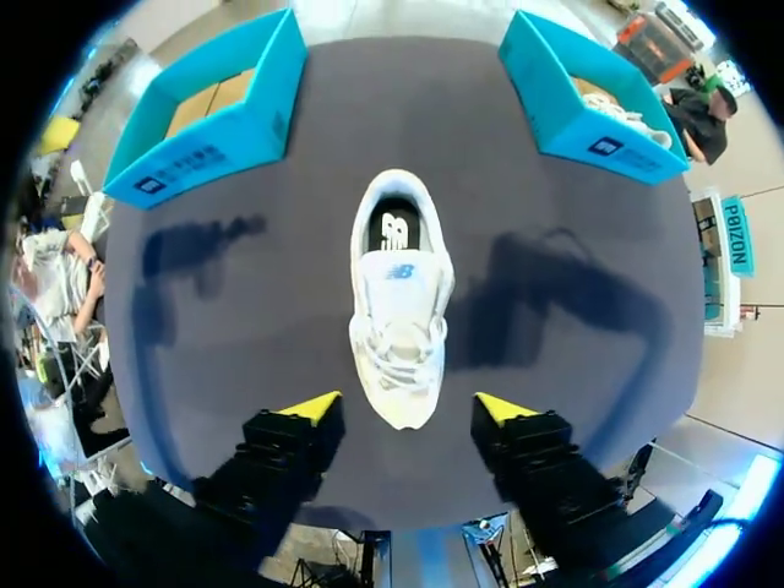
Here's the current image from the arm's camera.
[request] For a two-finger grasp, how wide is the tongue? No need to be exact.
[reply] 0.06 m
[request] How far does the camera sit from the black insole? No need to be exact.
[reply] 0.25 m
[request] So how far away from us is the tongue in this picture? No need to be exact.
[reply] 0.22 m
